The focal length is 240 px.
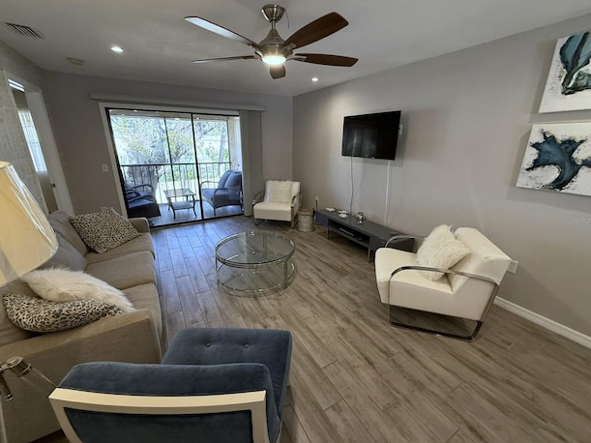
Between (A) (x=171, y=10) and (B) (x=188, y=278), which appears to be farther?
(B) (x=188, y=278)

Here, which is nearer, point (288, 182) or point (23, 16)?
point (23, 16)

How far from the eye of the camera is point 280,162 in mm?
5344

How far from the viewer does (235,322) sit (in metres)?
2.16

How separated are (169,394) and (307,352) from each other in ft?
4.57

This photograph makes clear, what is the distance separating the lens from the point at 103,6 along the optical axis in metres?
1.74

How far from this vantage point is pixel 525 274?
2211 millimetres

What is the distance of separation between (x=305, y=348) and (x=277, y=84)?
396 centimetres

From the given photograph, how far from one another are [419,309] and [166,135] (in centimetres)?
484

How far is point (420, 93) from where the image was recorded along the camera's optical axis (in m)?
2.82

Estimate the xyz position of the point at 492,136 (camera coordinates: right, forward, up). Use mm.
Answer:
(1882, 2281, 808)

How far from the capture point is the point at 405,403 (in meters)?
1.50

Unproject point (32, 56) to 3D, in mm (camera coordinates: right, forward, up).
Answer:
(-3001, 2774, 1883)

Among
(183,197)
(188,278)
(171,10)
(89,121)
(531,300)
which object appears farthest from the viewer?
(183,197)

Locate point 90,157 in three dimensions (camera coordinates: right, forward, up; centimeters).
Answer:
(-317, 377, 100)

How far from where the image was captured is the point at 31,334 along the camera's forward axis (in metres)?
1.20

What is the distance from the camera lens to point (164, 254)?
11.3ft

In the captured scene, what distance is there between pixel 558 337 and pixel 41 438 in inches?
143

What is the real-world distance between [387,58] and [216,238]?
3.46m

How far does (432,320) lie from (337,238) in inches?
80.4

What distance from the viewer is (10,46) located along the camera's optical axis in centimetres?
246

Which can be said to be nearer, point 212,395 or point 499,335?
point 212,395

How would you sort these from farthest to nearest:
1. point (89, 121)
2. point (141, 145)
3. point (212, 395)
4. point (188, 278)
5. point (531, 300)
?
point (141, 145) → point (89, 121) → point (188, 278) → point (531, 300) → point (212, 395)
